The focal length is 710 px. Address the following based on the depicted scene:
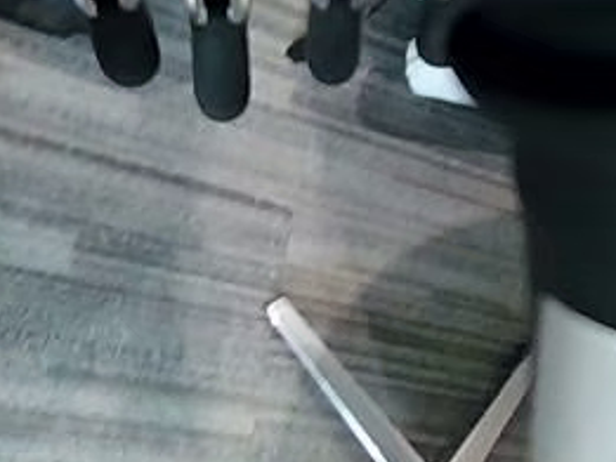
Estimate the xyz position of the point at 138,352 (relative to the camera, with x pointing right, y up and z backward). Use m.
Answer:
(-0.143, -0.102, -0.596)

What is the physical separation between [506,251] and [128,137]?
17.10 inches

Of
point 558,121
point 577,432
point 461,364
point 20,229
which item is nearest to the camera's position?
point 558,121

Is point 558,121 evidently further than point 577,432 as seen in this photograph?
No

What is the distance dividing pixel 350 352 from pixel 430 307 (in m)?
0.11

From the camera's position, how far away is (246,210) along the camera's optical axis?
656 mm

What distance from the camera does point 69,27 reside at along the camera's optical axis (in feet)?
1.85

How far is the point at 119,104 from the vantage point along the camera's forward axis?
0.61m

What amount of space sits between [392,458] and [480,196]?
0.31 m

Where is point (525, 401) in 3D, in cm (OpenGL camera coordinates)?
(23.2, -18.3, -77.6)

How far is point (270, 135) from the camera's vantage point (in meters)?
0.68

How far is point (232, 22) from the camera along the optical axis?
167 millimetres

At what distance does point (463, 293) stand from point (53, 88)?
460mm

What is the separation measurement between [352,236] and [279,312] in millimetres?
116

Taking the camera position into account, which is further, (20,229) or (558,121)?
(20,229)

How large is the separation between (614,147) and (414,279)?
27.24 inches

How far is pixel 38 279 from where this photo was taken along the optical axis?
1.843 feet

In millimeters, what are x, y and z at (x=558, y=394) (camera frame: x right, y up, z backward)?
(26, -17, -77)

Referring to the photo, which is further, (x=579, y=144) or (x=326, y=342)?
(x=326, y=342)

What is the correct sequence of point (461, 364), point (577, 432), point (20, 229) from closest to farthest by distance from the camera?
point (577, 432), point (20, 229), point (461, 364)

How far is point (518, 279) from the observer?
809 mm

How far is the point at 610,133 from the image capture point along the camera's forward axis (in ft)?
0.18

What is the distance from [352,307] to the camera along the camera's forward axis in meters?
0.70
